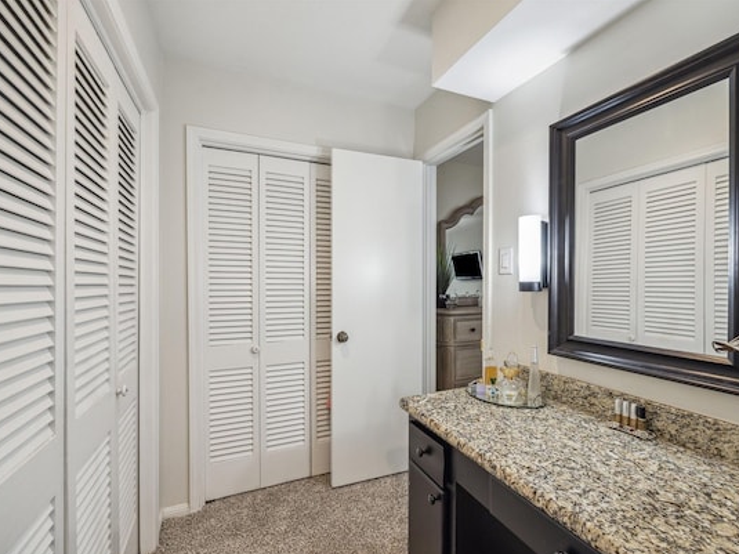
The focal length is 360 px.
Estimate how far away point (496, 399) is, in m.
1.46
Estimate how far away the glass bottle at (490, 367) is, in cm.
161.3
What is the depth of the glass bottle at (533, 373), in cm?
141.3
